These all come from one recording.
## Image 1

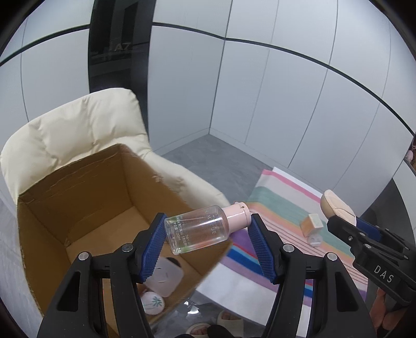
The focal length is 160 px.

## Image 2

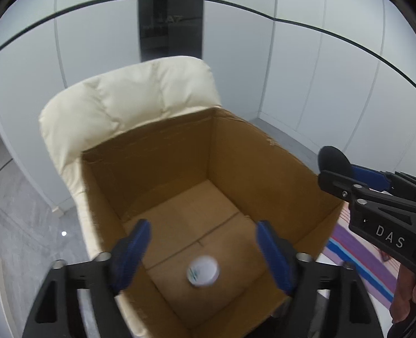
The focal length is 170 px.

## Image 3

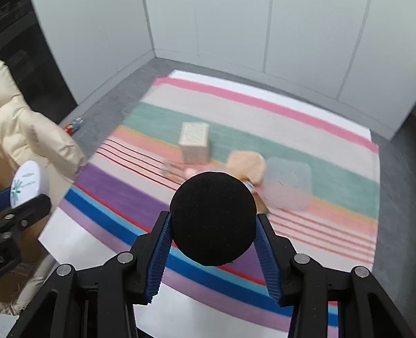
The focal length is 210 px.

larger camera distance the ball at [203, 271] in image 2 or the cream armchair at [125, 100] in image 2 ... the cream armchair
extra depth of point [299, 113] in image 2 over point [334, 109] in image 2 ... 28.6 centimetres
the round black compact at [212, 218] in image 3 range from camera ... 11.4 centimetres
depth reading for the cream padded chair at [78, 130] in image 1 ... 34.4 centimetres
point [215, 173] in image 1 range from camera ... 124.8 centimetres
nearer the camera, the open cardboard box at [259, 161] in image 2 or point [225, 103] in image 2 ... the open cardboard box at [259, 161] in image 2
